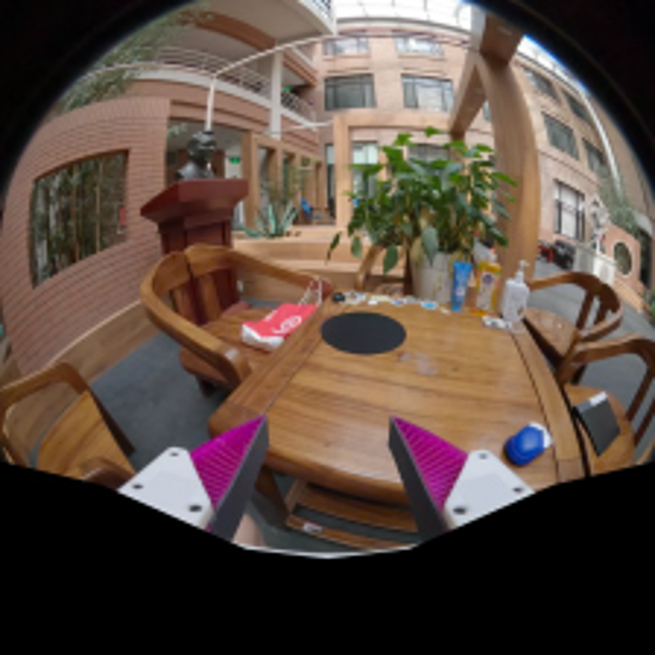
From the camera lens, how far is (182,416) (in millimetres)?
1087

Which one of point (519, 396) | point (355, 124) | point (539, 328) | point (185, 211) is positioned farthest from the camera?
point (355, 124)

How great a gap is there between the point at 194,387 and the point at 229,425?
112.3 centimetres

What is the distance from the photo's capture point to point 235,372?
58.3 centimetres

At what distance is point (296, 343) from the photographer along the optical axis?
59.9 cm

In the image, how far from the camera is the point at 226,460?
102 mm

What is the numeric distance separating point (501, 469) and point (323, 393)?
386 mm

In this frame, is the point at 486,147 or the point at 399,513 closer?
the point at 399,513

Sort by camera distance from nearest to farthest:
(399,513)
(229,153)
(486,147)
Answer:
(399,513) → (486,147) → (229,153)

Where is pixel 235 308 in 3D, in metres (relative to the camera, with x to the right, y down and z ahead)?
(-0.723, -0.143, 1.915)

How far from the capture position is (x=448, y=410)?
0.391 metres

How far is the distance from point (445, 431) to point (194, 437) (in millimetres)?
1075

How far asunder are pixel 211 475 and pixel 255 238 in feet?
11.184

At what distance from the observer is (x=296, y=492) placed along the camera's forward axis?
64.3 centimetres

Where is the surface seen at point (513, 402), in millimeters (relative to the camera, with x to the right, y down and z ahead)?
(362, 147, 384)

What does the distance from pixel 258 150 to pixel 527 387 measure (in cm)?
668.1

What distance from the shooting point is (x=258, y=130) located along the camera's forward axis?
4504mm

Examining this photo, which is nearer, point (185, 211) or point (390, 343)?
point (390, 343)

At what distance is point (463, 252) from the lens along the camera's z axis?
40.02 inches

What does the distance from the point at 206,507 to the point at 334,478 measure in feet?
0.948

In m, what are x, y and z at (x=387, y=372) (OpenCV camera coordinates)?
(0.119, 0.092, 0.495)

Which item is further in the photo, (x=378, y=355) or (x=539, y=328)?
(x=539, y=328)

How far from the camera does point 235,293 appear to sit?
194.0cm
